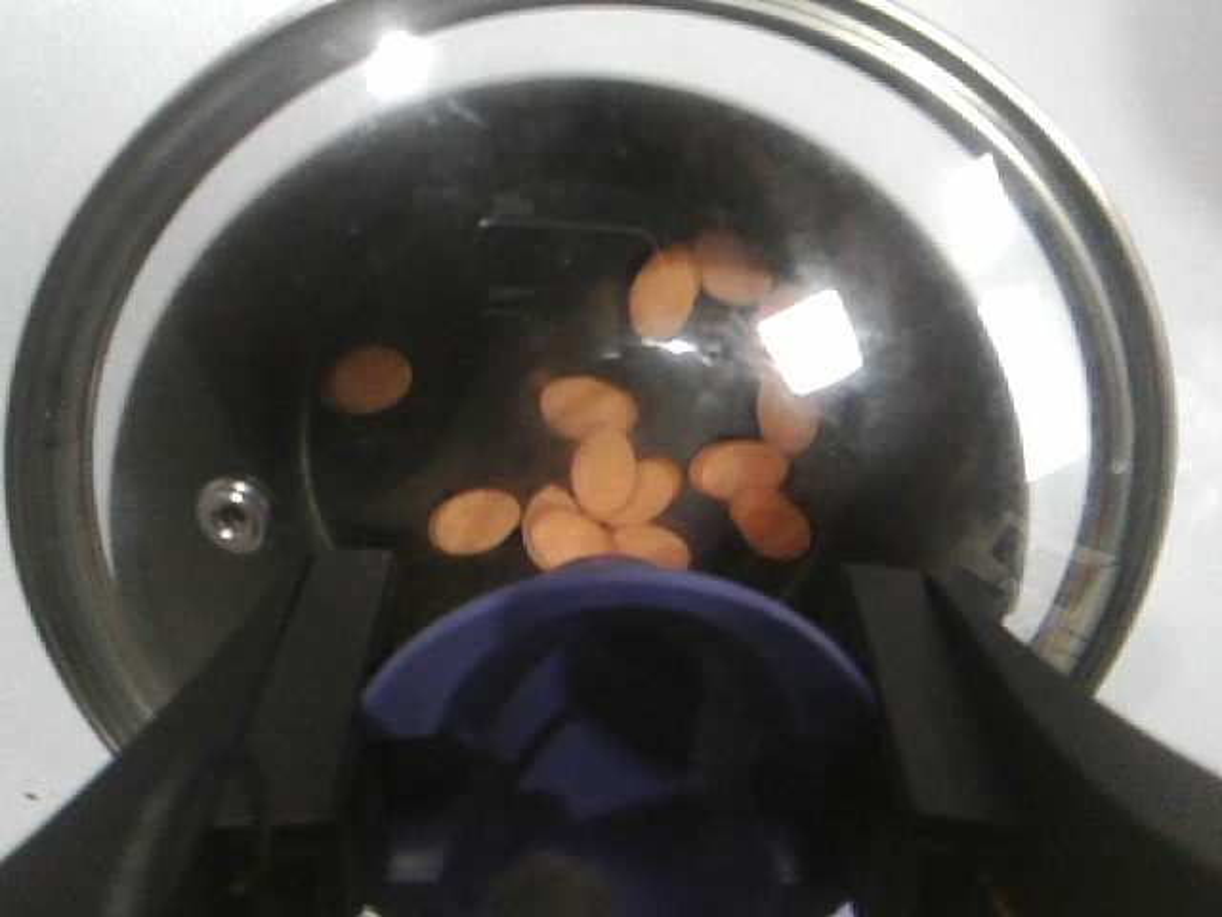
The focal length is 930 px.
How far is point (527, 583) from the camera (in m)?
0.09
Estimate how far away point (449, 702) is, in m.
0.09
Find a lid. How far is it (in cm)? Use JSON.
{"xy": [808, 247], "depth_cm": 24.4}
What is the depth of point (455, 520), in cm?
25.4
